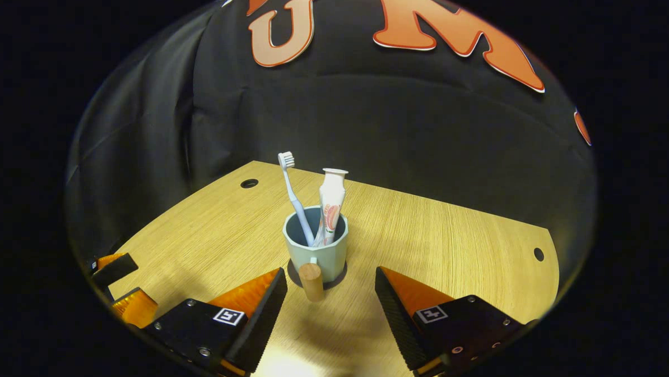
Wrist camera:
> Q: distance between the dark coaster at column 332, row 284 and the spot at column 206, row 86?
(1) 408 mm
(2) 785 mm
(2)
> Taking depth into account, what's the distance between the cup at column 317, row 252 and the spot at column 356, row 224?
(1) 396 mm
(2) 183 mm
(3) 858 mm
(2)
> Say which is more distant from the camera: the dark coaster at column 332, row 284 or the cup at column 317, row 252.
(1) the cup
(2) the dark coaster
(2)
